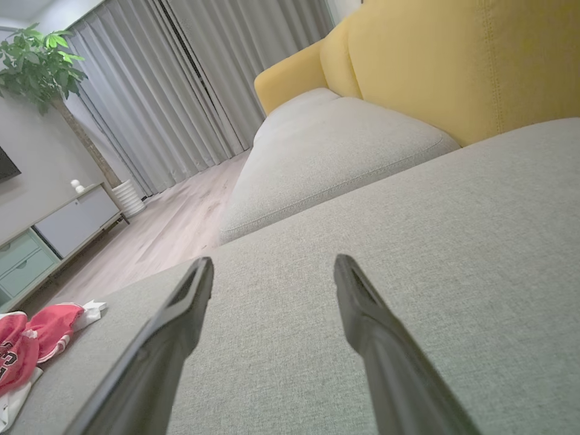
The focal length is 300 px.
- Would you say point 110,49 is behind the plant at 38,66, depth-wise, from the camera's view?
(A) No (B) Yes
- B
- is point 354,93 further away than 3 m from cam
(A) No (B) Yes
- A
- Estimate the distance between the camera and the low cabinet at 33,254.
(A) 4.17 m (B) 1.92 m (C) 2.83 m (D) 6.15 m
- B
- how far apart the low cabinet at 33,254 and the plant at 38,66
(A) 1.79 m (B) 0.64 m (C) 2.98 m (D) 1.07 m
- A
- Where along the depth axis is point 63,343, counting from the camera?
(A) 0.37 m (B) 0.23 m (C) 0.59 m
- A
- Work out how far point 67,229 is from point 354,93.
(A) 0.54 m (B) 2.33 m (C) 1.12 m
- B
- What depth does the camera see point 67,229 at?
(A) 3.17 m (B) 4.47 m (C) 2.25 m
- C
